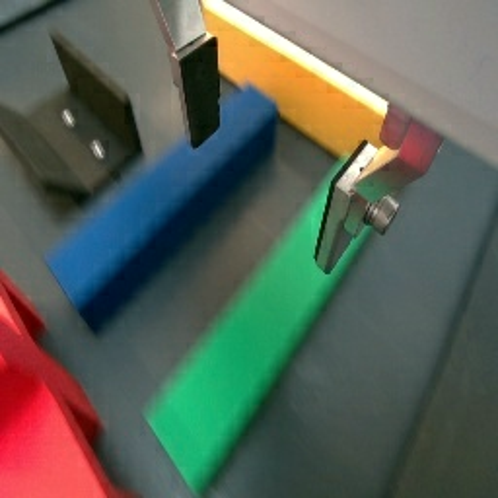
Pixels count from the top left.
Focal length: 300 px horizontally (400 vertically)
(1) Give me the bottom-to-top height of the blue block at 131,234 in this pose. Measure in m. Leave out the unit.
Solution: 0.037
